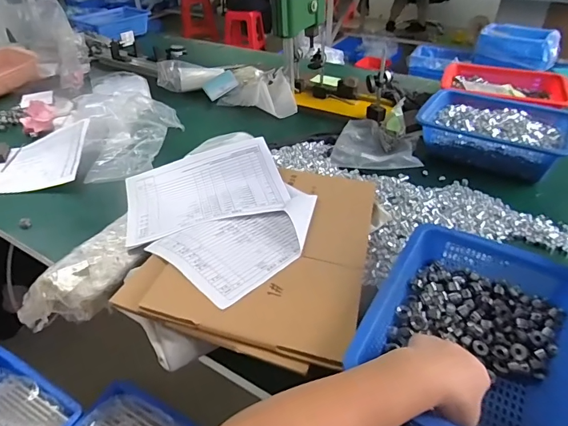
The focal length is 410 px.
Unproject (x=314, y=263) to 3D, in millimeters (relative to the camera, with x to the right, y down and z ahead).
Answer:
(42, 71, 612)

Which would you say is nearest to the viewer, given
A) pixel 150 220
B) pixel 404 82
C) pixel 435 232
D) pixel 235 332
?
pixel 235 332

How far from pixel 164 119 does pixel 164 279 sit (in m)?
0.60

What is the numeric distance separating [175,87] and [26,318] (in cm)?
87.9

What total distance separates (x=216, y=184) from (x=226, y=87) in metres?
0.59

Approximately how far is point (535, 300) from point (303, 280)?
1.021ft

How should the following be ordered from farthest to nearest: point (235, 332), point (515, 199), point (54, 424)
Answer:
point (515, 199) > point (54, 424) > point (235, 332)

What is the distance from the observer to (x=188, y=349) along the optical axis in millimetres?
529

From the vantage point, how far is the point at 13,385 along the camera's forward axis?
87.7 cm

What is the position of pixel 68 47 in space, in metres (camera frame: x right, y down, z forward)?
(-0.701, -0.540, 1.257)

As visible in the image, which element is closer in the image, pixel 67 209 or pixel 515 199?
pixel 67 209

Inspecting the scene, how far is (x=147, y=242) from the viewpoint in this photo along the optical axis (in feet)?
2.20

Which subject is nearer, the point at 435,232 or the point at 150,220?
the point at 435,232

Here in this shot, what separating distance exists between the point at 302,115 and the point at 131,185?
55.1cm

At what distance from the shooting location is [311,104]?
123.9 centimetres

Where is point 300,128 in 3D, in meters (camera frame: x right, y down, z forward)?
(0.043, -0.243, 1.157)

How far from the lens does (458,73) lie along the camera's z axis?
127.2 centimetres

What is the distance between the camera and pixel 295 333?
53.3 cm

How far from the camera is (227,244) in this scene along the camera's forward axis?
640mm

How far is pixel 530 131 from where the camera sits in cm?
94.9

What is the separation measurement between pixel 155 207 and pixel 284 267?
0.30 metres

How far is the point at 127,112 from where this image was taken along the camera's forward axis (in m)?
1.06

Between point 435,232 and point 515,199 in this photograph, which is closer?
point 435,232
